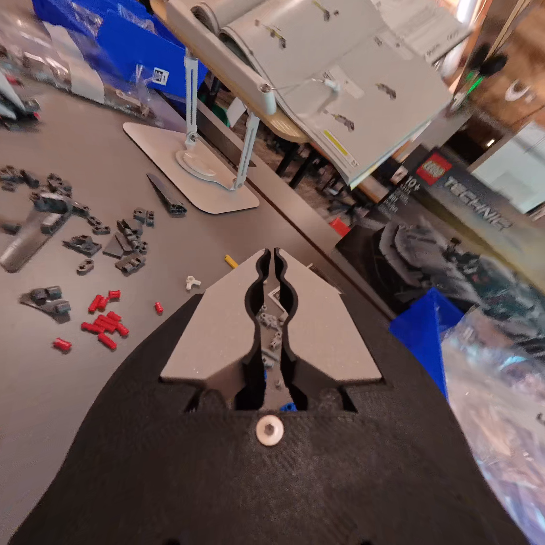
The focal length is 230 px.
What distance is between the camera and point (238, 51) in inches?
11.06

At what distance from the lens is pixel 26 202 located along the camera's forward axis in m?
0.21

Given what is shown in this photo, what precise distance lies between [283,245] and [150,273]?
0.795ft

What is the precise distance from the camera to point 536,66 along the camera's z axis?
13.368 feet

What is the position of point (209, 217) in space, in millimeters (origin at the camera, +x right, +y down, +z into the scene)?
(-97, -86, 355)

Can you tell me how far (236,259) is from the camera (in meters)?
0.33

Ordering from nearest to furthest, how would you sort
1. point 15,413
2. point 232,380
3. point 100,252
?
point 232,380 < point 15,413 < point 100,252

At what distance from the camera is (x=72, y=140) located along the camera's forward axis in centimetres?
29.6

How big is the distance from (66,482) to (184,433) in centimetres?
2.3

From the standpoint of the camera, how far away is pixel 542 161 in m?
4.76

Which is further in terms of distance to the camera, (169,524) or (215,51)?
(215,51)

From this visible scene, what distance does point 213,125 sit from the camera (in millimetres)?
624

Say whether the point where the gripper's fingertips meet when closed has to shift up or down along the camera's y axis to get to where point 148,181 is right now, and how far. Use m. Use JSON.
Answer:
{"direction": "up", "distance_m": 0.116}

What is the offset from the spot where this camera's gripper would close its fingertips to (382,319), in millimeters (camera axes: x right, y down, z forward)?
(215, 107, 296)

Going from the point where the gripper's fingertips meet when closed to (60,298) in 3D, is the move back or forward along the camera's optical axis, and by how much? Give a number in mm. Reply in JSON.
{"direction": "forward", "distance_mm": 27}

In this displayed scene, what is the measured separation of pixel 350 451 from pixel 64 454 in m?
0.18

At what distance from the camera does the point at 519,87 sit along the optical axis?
4.39 meters

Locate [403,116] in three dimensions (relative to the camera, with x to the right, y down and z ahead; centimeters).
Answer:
(16.3, -19.5, 28.5)

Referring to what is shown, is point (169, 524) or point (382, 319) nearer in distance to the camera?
point (169, 524)

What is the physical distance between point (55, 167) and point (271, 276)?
0.28 metres

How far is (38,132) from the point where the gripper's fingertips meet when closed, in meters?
0.34

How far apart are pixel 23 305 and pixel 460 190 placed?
570mm

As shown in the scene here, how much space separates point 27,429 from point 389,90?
0.46 meters

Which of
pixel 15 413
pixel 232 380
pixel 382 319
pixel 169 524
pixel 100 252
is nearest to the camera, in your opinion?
pixel 169 524

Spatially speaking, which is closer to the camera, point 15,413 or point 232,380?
point 232,380

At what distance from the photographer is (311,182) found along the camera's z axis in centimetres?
378.6

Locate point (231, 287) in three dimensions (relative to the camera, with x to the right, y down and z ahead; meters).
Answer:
(-0.018, 0.006, 0.098)
